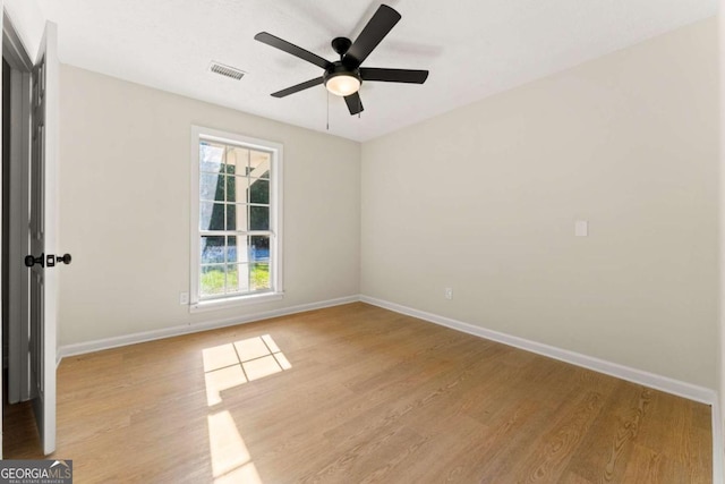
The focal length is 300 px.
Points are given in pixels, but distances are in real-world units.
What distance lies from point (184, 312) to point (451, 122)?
3.69 m

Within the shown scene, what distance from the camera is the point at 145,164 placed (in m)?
3.03

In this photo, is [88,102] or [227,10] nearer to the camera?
[227,10]

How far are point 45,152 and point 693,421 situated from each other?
3.91m

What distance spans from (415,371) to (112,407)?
82.8 inches

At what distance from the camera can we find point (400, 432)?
1.74 metres

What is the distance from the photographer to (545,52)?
2428mm

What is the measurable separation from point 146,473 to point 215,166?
305 cm

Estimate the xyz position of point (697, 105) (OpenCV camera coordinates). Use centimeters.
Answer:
(228, -93, 206)

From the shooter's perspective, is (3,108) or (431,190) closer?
(3,108)

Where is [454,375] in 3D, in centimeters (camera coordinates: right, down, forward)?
(74, 106, 241)

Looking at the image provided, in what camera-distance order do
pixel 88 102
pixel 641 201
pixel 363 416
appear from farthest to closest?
pixel 88 102
pixel 641 201
pixel 363 416

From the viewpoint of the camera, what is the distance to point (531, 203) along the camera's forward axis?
288cm

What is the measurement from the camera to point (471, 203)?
3359mm

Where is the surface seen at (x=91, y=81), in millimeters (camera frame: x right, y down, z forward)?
(-2460, -1459, 2744)

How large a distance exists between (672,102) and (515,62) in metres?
1.13

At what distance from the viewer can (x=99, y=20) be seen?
2127 mm

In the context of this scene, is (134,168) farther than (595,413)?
Yes

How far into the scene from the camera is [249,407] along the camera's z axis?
1.97 metres

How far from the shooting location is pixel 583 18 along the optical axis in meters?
2.05

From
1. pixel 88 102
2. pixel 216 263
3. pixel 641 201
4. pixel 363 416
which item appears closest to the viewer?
pixel 363 416

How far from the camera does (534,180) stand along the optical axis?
2.86 metres

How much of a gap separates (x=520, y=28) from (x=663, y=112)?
1.19m
